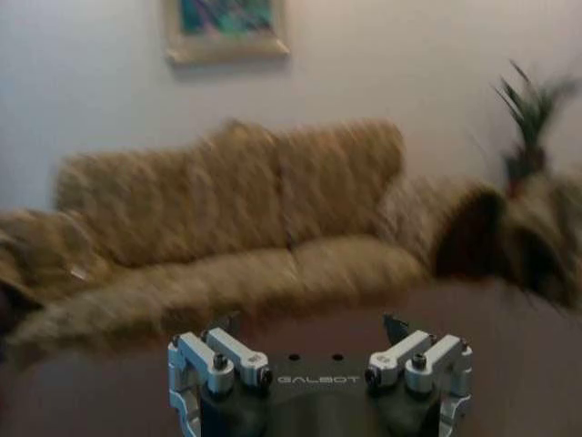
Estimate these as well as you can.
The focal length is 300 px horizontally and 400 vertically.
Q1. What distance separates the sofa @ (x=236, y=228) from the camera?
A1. ~165.7 centimetres

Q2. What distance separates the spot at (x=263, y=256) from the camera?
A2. ~149.6 centimetres

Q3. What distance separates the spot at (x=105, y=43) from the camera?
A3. ~183.3 centimetres

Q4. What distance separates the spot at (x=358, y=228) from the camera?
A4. ~169.9 centimetres

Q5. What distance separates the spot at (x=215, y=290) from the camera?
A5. ~110.8 centimetres

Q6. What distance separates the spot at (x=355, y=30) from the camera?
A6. ~198.1 centimetres

